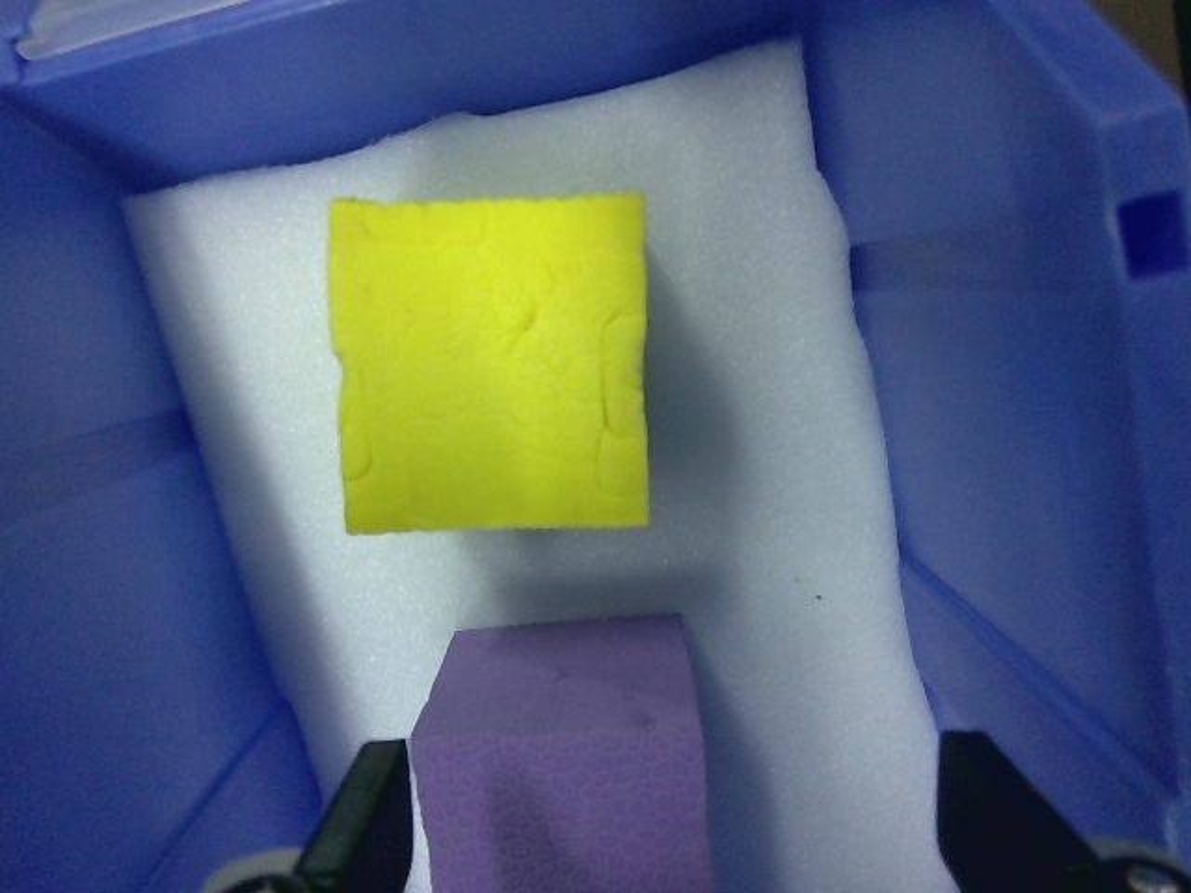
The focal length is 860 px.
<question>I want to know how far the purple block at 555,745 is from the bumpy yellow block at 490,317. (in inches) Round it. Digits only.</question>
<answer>3</answer>
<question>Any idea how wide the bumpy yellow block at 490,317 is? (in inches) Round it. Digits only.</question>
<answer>2</answer>
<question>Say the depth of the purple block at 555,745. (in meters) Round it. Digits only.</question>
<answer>0.18</answer>
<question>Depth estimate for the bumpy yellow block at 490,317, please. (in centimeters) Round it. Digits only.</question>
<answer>16</answer>
